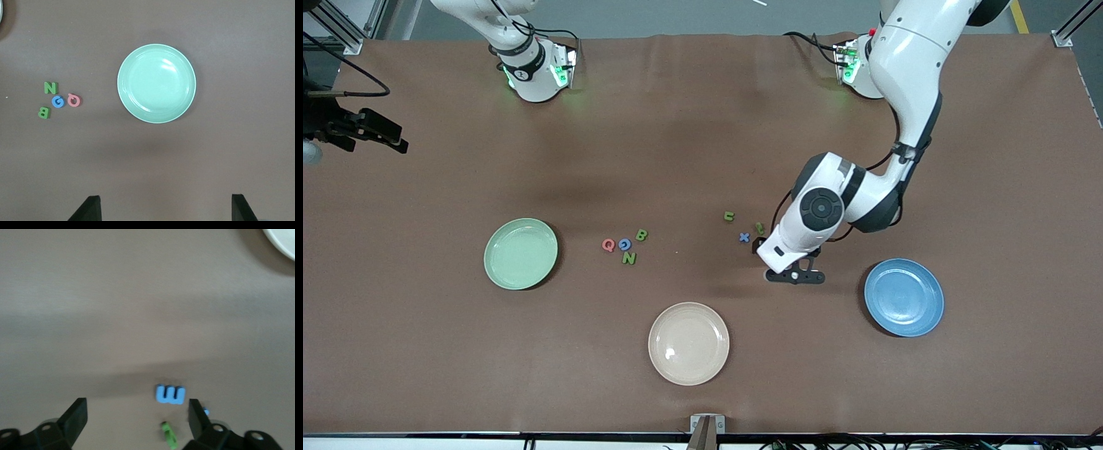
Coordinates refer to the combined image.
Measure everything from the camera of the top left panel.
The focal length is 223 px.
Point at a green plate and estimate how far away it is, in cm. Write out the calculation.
Pixel: (156, 83)
Opposite edges: (156, 43), (156, 123)
Apparent size = 123 - 43 = 80 px
True size ≈ 20.0 cm
Depth = focal length · true size / apparent size = 223 · 20.0 / 80 = 55.8 cm
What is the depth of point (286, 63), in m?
0.56
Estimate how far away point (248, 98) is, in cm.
58.5
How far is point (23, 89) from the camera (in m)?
0.59
